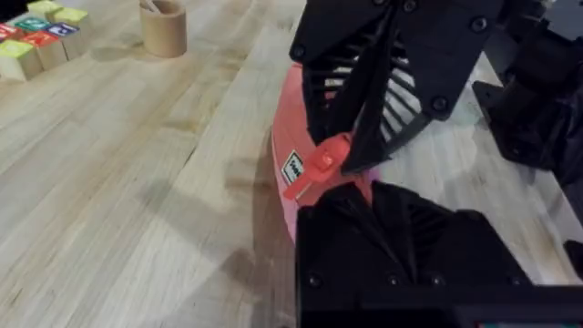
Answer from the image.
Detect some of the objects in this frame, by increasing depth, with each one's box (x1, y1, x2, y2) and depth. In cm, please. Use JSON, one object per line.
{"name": "wooden letter block", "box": [0, 40, 43, 81], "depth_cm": 35.8}
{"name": "wooden letter block", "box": [21, 31, 67, 70], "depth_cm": 38.9}
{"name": "wooden letter block", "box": [15, 16, 50, 35], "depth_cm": 40.1}
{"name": "wooden letter block", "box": [46, 23, 86, 60], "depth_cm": 41.6}
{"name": "wooden letter block", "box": [55, 7, 93, 45], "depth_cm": 43.1}
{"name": "wooden cup", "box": [140, 0, 187, 58], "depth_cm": 43.7}

